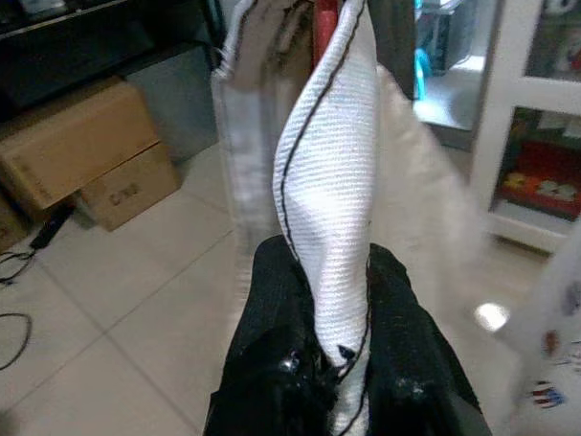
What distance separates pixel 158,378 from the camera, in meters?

From where the picture was taken, pixel 158,378 is about 0.904 m away.

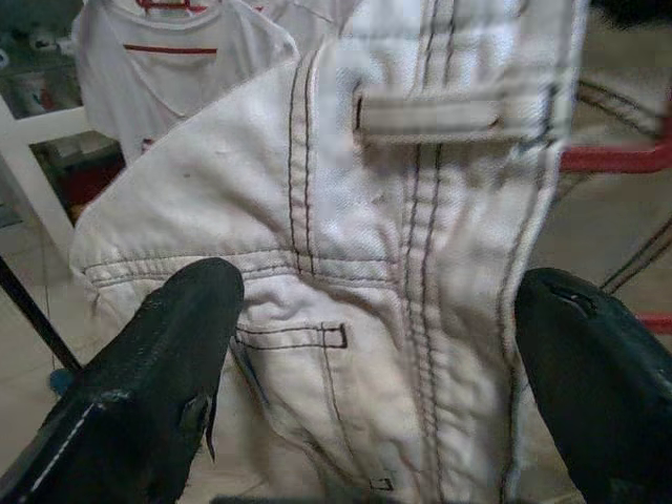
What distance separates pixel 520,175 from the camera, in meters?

From where the picture was taken, pixel 520,175 is about 0.089 m away.

